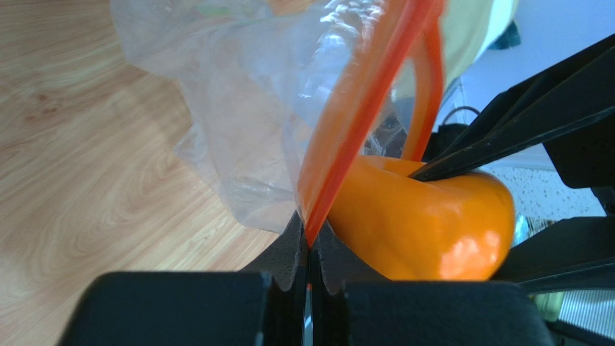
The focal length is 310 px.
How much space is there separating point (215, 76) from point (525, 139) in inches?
11.14

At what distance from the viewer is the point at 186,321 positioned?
30mm

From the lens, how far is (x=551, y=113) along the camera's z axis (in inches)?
4.34

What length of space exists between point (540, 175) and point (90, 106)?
2848 mm

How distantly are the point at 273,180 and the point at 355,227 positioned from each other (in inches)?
8.99

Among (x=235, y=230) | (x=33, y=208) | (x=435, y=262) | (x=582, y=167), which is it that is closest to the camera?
(x=435, y=262)

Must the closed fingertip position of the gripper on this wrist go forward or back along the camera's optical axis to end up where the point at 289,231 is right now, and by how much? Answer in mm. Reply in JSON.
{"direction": "back", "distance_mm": 38}

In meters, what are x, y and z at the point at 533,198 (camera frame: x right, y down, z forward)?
(1.797, 0.180, 2.510)

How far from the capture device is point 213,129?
328 millimetres

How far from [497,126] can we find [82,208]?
1.053ft

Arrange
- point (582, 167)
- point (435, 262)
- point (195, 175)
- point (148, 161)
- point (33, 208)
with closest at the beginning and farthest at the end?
1. point (435, 262)
2. point (582, 167)
3. point (33, 208)
4. point (148, 161)
5. point (195, 175)

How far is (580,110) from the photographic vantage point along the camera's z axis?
105 mm

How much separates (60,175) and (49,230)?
47mm

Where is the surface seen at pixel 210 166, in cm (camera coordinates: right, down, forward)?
(-11.3, -1.1, 34.7)

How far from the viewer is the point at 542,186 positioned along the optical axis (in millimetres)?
2400

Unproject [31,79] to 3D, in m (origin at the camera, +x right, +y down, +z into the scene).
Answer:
(-0.218, -0.075, 0.240)

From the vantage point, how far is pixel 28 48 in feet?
0.78

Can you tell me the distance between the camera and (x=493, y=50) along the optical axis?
72.6 centimetres

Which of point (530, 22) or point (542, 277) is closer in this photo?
point (542, 277)

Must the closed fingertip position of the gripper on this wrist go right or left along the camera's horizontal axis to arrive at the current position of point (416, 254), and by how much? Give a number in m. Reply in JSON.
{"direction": "right", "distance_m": 0.040}

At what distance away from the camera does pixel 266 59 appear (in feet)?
1.01

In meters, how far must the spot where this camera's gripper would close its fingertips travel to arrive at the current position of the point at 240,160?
0.21

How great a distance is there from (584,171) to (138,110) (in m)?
0.34

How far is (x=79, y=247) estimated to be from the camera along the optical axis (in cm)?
27.6

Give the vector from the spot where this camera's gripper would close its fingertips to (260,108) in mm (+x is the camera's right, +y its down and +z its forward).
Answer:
(-53, -89, 175)

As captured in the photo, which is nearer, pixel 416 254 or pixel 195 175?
pixel 416 254

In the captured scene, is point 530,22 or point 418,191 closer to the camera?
point 418,191
